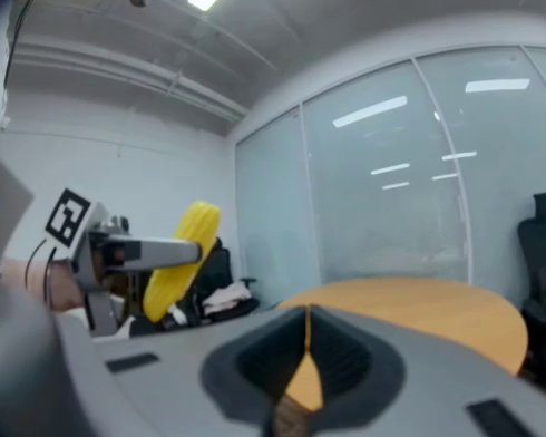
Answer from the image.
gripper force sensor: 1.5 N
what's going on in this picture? a hand-held gripper is holding up a yellow corn cob in a room with tables, office chairs and frosted glass panels.
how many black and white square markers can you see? there is one black and white square marker.
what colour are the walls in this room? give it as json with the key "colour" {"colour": "white"}
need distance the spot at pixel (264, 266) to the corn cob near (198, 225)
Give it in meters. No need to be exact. In the real scene, the spot at pixel (264, 266) and the corn cob near (198, 225) are separated by 1.7 metres, point to point.
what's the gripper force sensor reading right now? 1.5 N
